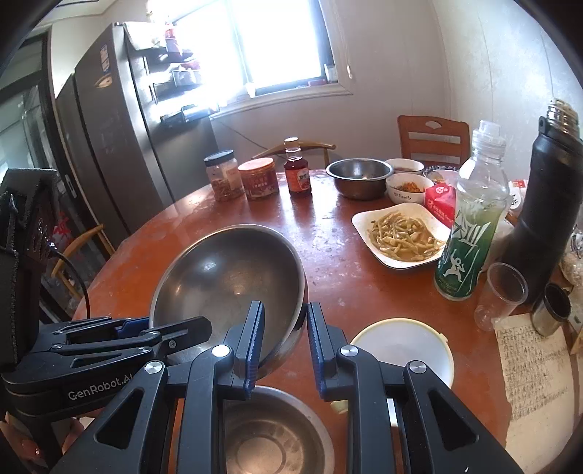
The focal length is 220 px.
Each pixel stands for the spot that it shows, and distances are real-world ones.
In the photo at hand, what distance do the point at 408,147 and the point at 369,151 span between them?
32.1 cm

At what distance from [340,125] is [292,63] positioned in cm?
51.3

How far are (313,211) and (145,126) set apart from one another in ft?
3.043

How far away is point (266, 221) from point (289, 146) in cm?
19.1

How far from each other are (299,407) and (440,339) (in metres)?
0.150

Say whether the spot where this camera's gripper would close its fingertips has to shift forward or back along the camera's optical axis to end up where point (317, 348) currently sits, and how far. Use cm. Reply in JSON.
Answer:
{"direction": "back", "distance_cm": 4.5}

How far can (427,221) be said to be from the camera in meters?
0.363

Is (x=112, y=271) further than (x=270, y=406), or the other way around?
(x=112, y=271)

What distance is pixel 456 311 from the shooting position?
23.4 centimetres

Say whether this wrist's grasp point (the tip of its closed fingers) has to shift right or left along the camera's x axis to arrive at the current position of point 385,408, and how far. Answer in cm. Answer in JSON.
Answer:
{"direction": "right", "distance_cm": 2.8}

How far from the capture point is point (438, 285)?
0.260 metres

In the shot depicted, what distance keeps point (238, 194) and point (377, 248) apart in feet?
1.503

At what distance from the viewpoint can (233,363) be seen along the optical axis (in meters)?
0.074

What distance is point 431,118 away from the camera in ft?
2.733

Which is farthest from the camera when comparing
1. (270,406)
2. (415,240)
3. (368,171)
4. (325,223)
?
(368,171)

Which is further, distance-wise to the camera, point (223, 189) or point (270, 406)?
point (223, 189)

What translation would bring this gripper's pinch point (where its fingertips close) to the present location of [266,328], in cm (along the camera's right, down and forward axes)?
(-1.5, 1.6, 1.2)

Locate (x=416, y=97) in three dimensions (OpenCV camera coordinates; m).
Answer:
(0.748, -0.880, 0.923)

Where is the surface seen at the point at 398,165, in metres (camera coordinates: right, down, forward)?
(0.300, -0.226, 0.526)

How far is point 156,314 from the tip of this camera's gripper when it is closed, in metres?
0.096

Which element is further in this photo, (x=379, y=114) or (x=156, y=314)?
(x=379, y=114)

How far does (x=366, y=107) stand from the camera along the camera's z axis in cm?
106.0

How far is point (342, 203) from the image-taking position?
1.675 ft

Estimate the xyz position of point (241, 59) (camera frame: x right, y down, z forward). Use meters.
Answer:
(-0.301, -1.225, 1.045)

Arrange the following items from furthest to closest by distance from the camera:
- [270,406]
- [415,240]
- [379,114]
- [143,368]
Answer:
[379,114] > [415,240] > [270,406] > [143,368]

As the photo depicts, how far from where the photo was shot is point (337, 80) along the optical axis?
1012mm

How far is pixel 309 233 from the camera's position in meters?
0.438
